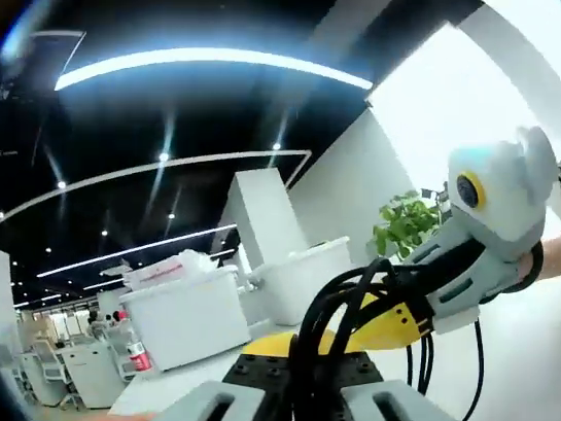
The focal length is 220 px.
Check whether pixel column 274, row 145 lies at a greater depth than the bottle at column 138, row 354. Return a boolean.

True

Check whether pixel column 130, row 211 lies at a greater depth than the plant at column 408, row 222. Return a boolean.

True

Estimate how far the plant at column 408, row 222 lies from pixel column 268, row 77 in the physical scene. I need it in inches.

Best guess: 82.5 inches.

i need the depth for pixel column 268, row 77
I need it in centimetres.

Approximately 207.0 centimetres.

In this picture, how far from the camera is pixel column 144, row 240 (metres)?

Approximately 4.297 metres.

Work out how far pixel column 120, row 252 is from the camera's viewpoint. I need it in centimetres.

About 405.0 centimetres from the camera.

